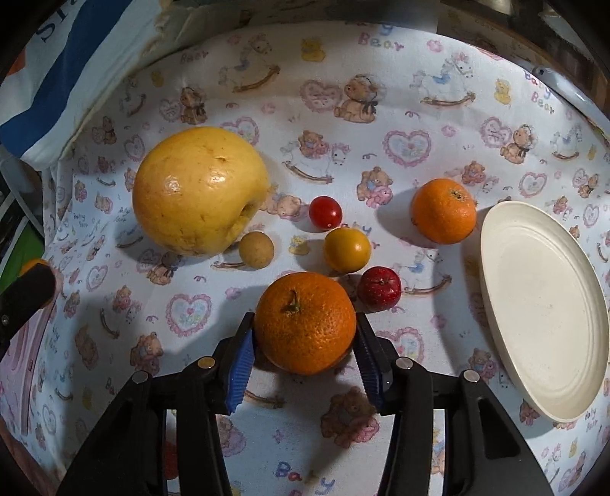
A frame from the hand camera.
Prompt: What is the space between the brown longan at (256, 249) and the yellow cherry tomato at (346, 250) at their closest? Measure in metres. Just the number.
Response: 0.032

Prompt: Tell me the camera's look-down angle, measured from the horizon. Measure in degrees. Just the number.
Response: 51

